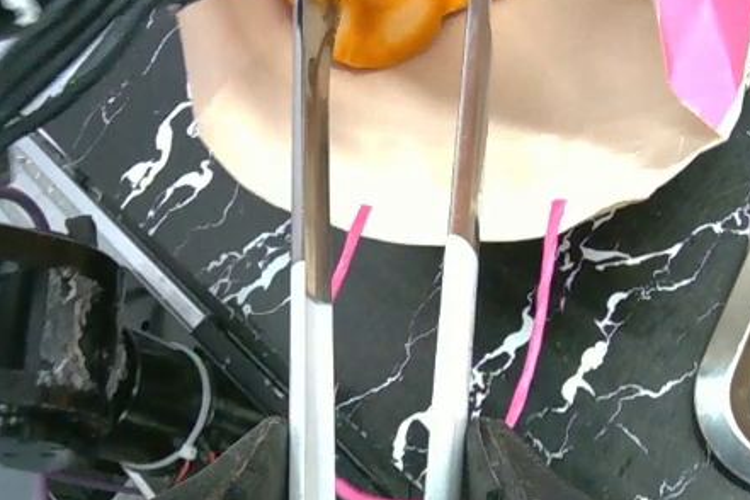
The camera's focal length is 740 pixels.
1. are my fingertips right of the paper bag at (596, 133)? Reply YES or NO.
NO.
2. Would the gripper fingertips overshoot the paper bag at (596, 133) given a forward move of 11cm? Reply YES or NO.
NO.
